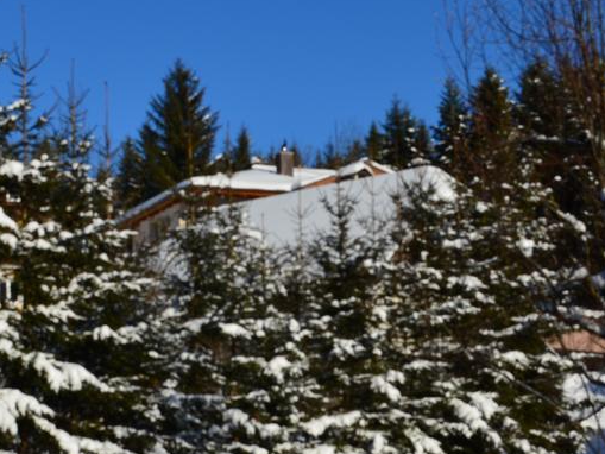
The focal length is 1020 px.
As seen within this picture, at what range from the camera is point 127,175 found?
4248cm

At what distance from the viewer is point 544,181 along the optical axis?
9608 mm

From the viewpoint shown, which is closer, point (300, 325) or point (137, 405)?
point (137, 405)

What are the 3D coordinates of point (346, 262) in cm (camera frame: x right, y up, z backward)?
(96, -78, -2275)

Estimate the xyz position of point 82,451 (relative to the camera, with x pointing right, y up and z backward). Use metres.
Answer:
(-3.24, -3.31, -14.79)

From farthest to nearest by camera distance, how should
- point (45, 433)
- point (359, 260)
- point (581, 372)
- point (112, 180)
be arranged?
point (359, 260)
point (112, 180)
point (45, 433)
point (581, 372)

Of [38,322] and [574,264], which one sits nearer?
[574,264]

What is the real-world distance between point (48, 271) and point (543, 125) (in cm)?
869

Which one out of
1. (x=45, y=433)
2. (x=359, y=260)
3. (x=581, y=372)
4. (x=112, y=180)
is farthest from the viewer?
(x=359, y=260)

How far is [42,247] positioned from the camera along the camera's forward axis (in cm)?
1529

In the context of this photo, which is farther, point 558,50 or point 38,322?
point 38,322

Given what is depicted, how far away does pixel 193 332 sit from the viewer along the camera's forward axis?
18219mm

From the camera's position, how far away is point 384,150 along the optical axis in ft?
219

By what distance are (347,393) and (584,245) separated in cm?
1346

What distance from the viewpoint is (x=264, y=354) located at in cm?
1956

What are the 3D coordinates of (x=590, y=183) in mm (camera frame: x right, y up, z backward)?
(2317, 344, -8530)

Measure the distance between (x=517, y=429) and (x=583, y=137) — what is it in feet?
53.7

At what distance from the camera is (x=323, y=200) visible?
82.1 feet

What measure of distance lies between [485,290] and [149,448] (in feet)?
35.9

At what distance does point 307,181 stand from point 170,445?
4907 centimetres

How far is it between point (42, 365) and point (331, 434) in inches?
324

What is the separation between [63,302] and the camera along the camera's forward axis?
1540cm

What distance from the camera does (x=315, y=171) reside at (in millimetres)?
70962
